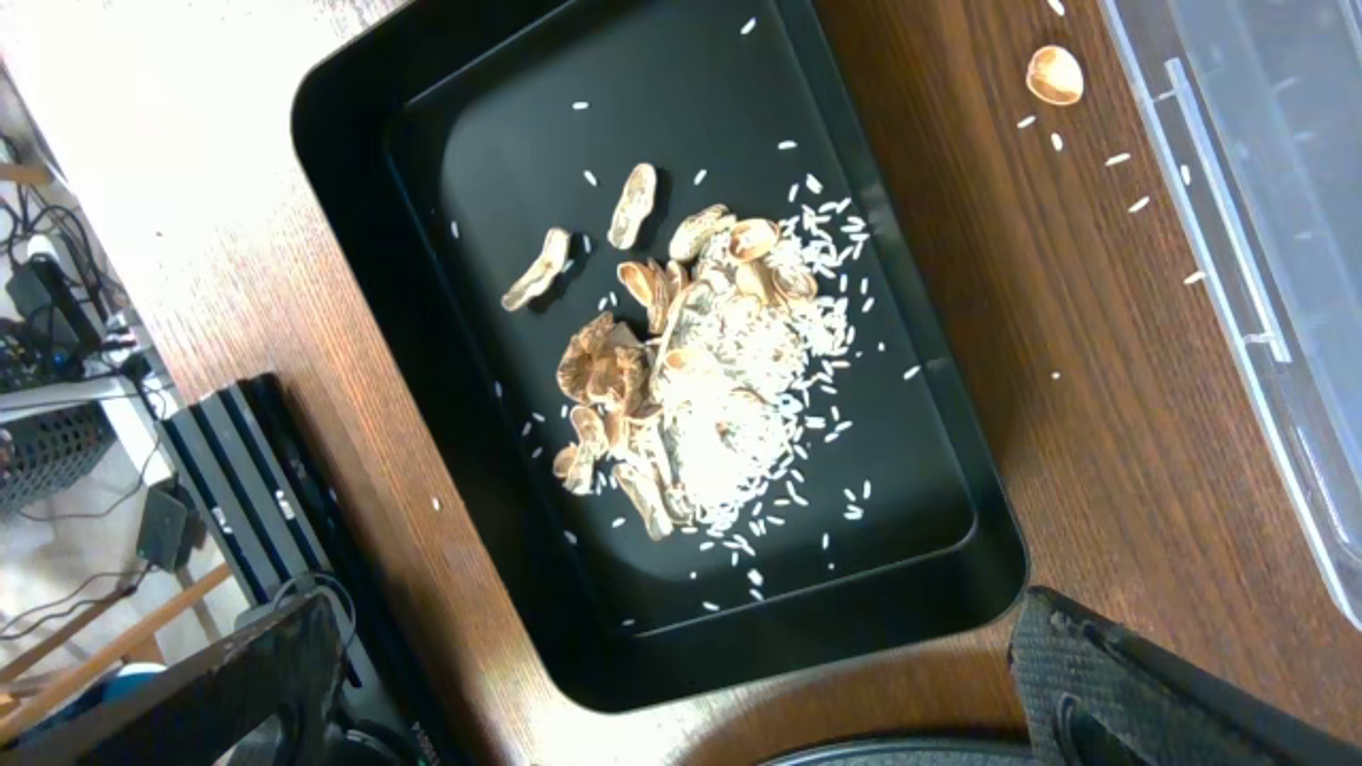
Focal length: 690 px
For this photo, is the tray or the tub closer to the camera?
the tub
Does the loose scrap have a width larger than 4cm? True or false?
false
